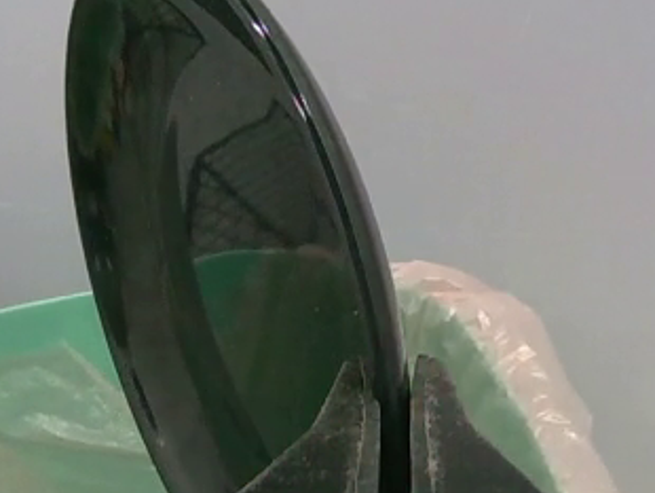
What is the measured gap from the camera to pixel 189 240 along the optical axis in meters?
0.202

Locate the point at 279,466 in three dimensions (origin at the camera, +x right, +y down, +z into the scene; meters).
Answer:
(-0.005, 0.025, 0.095)

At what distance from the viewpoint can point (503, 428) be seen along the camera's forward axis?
9.15 inches

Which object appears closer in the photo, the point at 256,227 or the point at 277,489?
the point at 277,489

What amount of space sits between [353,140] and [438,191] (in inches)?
1.64

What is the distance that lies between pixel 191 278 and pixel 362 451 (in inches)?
4.61

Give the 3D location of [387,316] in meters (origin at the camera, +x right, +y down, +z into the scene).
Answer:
(0.009, 0.010, 0.122)

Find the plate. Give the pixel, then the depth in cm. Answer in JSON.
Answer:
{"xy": [206, 221], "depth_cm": 19.2}

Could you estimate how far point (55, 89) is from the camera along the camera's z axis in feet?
1.157

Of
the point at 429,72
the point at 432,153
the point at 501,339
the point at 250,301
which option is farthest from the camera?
the point at 432,153

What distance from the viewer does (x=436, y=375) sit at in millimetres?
129

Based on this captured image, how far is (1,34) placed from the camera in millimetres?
343

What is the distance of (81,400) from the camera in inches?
11.66

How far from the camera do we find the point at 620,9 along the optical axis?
28.8cm

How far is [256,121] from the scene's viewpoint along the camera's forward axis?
0.531 ft

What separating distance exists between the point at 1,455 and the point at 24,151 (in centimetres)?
14.0

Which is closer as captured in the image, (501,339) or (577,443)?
(577,443)

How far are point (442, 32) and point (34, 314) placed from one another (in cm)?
17.3
